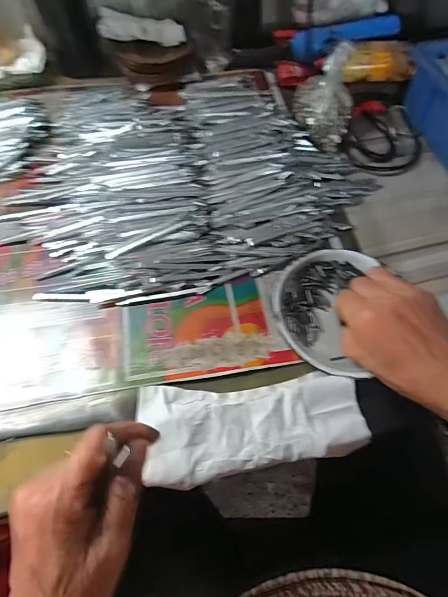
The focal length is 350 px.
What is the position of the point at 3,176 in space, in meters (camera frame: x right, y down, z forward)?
(-0.267, -0.148, 0.424)

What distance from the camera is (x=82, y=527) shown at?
0.180m

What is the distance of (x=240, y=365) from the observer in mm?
316

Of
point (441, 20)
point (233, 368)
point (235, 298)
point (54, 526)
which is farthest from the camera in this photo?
point (441, 20)

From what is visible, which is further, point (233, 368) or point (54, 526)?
point (233, 368)

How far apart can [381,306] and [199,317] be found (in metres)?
0.168

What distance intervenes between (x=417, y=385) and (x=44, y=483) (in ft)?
0.802

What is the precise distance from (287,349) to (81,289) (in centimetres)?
21.1

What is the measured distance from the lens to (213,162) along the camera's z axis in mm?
389

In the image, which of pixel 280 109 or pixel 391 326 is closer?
pixel 391 326

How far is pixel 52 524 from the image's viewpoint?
17.3 cm

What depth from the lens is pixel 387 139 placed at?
0.476 meters

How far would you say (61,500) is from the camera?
178 millimetres

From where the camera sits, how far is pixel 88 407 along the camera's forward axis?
11.60 inches

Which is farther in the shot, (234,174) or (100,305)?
(234,174)

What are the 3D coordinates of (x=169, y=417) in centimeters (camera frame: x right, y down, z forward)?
(-4.4, 9.5, 28.1)

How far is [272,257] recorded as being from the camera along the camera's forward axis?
0.370 metres

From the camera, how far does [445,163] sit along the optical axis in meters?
0.446

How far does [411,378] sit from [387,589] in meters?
0.212

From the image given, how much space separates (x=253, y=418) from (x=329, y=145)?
0.368 m

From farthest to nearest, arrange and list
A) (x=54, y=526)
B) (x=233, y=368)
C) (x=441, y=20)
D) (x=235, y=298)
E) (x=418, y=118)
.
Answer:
(x=441, y=20) → (x=418, y=118) → (x=235, y=298) → (x=233, y=368) → (x=54, y=526)

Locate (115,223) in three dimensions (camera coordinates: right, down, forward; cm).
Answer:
(-11.4, -7.8, 36.7)

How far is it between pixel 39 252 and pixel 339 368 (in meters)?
0.325
